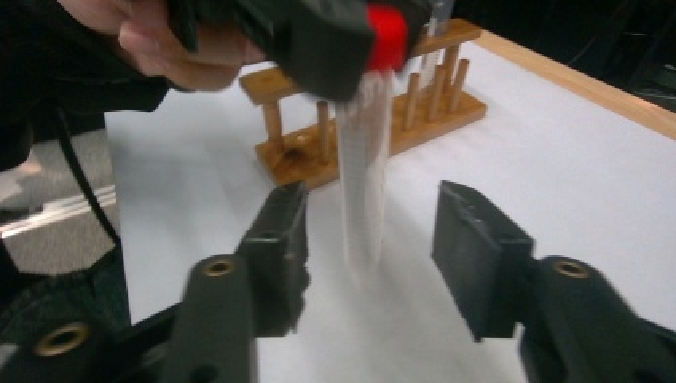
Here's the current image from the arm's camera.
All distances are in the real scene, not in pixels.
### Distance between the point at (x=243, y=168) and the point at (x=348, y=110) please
9.8 inches

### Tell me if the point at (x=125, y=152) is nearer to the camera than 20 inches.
Yes

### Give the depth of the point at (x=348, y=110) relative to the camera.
3.8 inches

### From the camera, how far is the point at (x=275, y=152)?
12.5 inches

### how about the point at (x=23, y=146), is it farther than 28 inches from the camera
No

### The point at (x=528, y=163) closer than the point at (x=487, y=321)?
No

